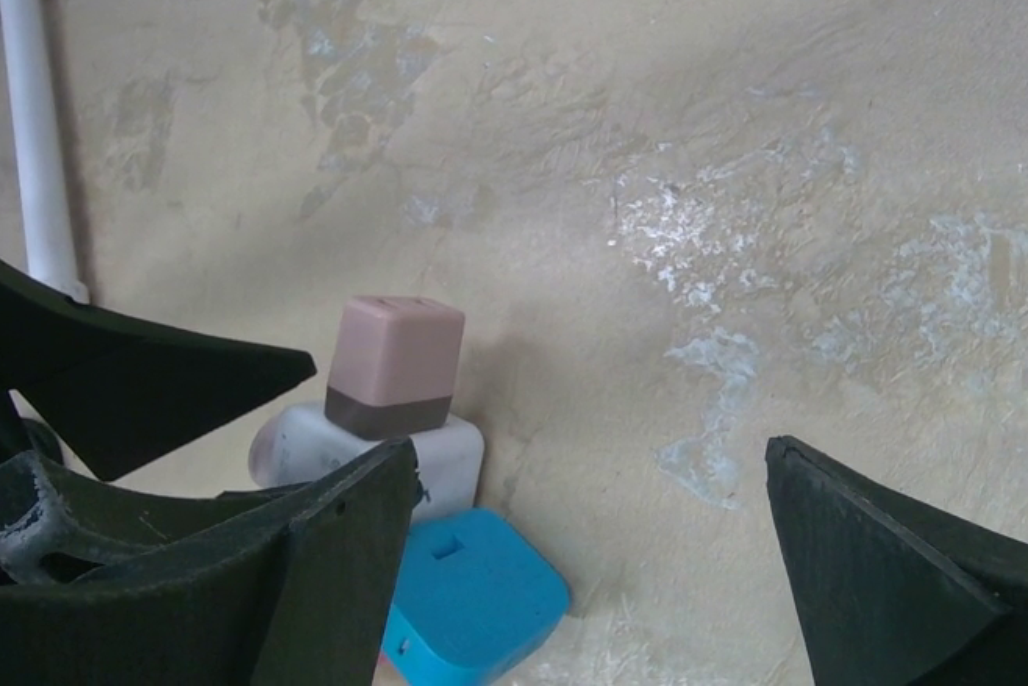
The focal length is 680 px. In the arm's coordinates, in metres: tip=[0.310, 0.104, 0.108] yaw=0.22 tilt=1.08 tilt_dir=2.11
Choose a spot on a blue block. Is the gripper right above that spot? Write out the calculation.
Blue block: pixel (472, 593)
Spot straight below the gripper: (734, 442)
Error right in the picture ≈ -0.074 m
Error up in the picture ≈ -0.048 m
Picture right, in the arm's axes = (cos(yaw), sin(yaw)) = (cos(0.22), sin(0.22)) = (0.976, 0.218)
Picture up, in the arm's axes = (-sin(yaw), cos(yaw)) = (-0.218, 0.976)
Move = error right × picture right + error up × picture up = -0.074 × (0.976, 0.218) + (-0.048) × (-0.218, 0.976) = (-0.062, -0.063) m
Target = tip + move = (0.310, 0.104) + (-0.062, -0.063) = (0.248, 0.041) m
Distance to move = √((-0.062)² + (-0.063)²) = 0.088 m
Lined up (within 0.02 m)? 0.088 ≥ 0.02, so no
